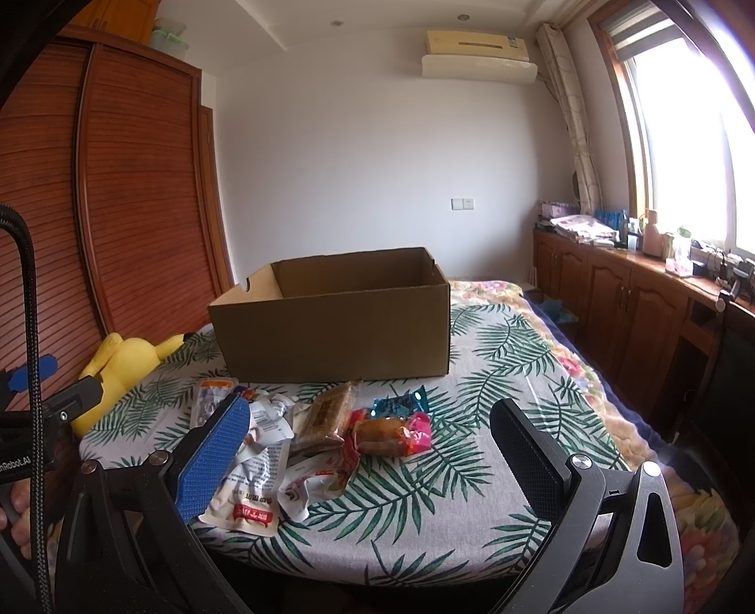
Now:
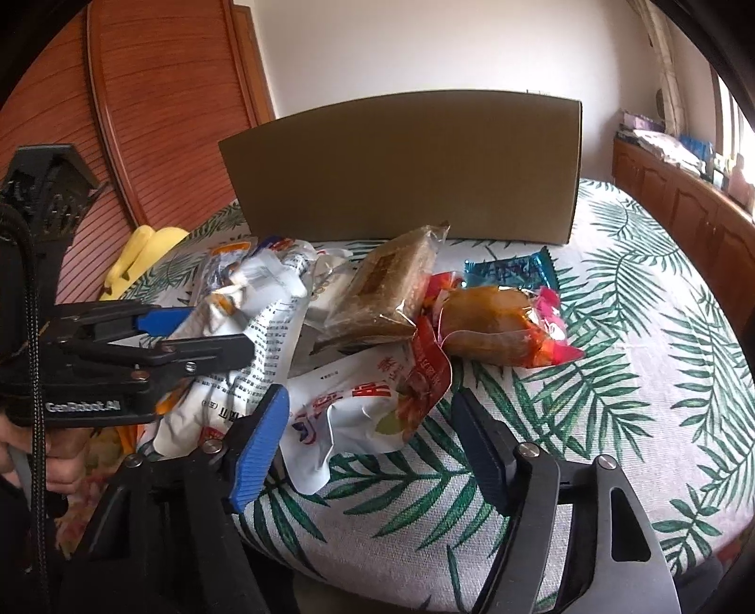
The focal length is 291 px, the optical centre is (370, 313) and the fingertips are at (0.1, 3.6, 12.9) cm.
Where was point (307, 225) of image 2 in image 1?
[272, 373]
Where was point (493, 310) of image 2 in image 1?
[382, 430]
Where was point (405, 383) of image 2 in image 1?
[340, 468]
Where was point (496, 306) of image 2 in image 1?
[383, 428]
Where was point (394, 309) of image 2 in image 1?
[332, 433]
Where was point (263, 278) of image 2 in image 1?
[266, 422]
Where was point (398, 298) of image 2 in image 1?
[334, 427]
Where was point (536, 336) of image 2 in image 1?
[406, 441]
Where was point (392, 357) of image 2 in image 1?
[333, 457]
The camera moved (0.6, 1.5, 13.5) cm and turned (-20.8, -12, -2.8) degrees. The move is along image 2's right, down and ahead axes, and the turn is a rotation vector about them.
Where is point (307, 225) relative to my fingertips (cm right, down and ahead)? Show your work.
In image 1: (272, 373)
Lens distortion: too large to triangulate
Depth ≈ 25.3 cm
Right of the camera ≈ -5.7 cm
Down from the camera ≈ -8.0 cm
From the fingertips = (right, down, depth) − fingertips = (-5.7, -8.0, 25.3) − (0.1, 3.6, 12.9) = (-5.8, -11.6, 12.4) cm
Would the fingertips close on that exact spot? no
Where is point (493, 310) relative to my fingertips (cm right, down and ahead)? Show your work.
In image 1: (382, 430)
Lens distortion: too large to triangulate
Depth ≈ 11.7 cm
Right of the camera ≈ 5.3 cm
Down from the camera ≈ -0.1 cm
From the fingertips = (right, down, depth) − fingertips = (5.3, -0.1, 11.7) − (0.1, 3.6, 12.9) = (5.2, -3.7, -1.2) cm
Would the fingertips close on that exact spot? no
